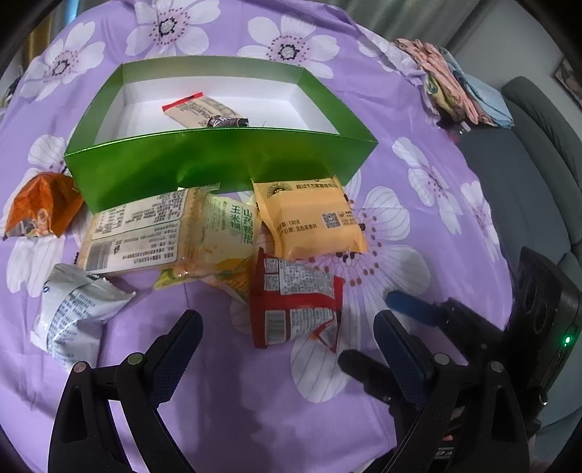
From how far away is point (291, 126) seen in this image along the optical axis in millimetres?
277

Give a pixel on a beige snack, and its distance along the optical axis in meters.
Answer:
(198, 111), 0.215 meters

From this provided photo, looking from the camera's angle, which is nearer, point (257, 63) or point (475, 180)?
point (257, 63)

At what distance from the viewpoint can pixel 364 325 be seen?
17.1 centimetres

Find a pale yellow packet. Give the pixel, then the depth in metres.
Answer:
(226, 233), 0.143 metres

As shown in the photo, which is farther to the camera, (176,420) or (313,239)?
(313,239)

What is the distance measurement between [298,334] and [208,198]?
0.111 metres

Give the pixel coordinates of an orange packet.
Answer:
(40, 209)

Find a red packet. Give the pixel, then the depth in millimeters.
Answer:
[294,304], 137 millimeters

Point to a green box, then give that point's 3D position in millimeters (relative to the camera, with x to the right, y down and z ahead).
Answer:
(218, 164), at (-53, -64, 155)

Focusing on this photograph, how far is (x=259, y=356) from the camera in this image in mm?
135

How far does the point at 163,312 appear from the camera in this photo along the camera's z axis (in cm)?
12.8

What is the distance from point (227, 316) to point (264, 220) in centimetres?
7.5

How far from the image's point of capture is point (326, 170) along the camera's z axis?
209 millimetres

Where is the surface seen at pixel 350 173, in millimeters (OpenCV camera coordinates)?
(67, -82, 227)

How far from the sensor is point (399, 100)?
0.457m

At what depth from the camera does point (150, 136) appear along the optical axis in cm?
10.6

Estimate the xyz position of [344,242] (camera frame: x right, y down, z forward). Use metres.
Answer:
(0.046, -0.005, 0.180)

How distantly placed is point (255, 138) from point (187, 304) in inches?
4.89

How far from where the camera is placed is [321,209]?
17.8 centimetres

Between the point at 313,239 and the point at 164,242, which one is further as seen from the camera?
the point at 313,239

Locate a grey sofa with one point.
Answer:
[538,153]

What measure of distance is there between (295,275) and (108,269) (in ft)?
0.404
